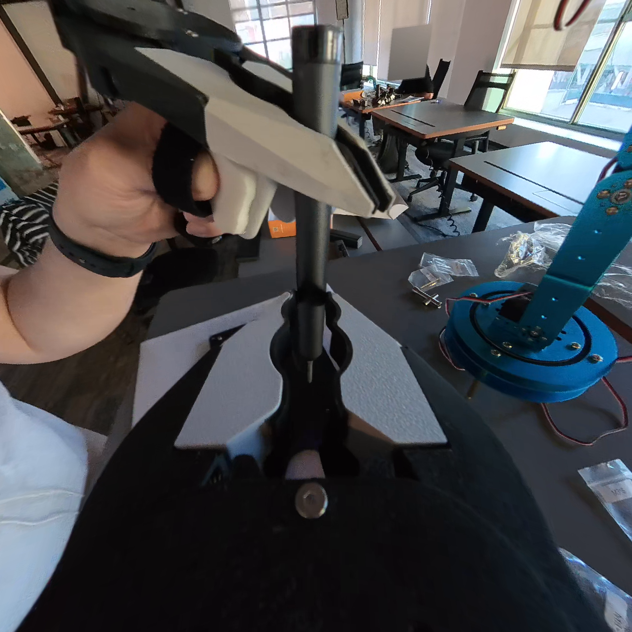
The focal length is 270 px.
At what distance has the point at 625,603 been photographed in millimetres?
167

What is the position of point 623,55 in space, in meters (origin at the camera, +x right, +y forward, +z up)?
(2.947, 2.543, 2.501)

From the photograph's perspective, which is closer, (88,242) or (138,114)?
(138,114)

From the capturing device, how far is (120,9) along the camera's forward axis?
0.337 feet

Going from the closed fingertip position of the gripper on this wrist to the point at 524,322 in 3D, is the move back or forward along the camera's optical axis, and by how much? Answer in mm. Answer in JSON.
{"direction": "forward", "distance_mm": 57}

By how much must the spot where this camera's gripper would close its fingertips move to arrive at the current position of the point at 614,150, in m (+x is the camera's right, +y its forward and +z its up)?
(2.792, 2.324, 1.535)

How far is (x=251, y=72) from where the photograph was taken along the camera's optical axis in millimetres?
115

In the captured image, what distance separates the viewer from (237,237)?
9.054 ft

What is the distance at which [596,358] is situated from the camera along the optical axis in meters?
0.205

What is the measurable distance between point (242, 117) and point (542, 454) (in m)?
0.322

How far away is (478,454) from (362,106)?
4.277 meters

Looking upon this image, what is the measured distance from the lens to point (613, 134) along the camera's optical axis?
107.00 inches

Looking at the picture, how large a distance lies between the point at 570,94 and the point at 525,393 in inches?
185.04

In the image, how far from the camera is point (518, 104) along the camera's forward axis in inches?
142.97

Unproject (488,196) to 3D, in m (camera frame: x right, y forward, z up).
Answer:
(1.047, 1.605, 0.722)

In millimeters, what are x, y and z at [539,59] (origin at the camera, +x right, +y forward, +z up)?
(2689, 3197, 3090)

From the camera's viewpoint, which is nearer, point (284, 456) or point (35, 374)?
point (284, 456)

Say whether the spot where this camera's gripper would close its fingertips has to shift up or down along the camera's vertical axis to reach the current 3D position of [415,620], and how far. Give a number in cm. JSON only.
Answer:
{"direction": "down", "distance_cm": 5.6}

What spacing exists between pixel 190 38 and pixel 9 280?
0.923ft

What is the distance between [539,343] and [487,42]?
541.2 cm

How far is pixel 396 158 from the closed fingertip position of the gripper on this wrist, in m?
3.984

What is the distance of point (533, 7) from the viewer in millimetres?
3131

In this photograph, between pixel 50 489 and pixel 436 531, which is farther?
pixel 50 489

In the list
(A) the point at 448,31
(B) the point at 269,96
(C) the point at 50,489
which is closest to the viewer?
(B) the point at 269,96

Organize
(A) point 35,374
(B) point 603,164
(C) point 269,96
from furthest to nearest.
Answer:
(A) point 35,374 → (B) point 603,164 → (C) point 269,96

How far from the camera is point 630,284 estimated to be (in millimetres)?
341

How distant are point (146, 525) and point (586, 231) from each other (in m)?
0.233
